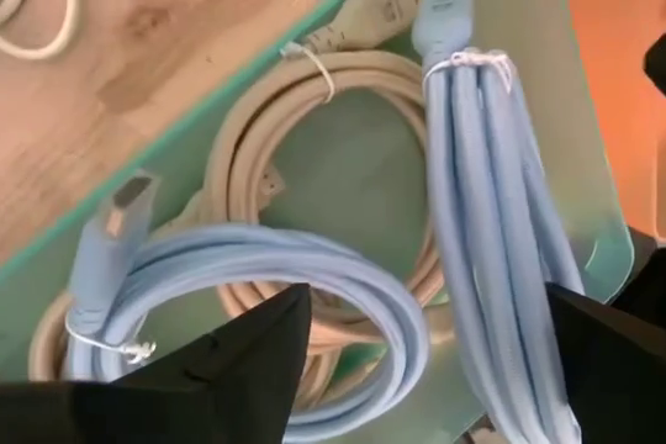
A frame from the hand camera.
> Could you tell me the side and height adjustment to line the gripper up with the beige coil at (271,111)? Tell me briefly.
1.9 inches left and 1.8 inches up in the gripper's frame.
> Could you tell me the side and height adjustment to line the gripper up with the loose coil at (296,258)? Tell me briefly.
1.5 inches left and 0.1 inches up in the gripper's frame.
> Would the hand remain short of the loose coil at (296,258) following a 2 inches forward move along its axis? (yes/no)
No
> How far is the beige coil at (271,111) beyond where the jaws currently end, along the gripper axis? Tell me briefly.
Approximately 1.6 inches.
